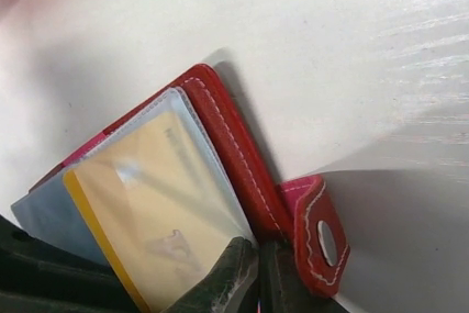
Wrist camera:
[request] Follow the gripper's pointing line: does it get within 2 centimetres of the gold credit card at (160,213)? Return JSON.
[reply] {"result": false}
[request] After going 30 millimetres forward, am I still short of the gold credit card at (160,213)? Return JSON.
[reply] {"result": false}
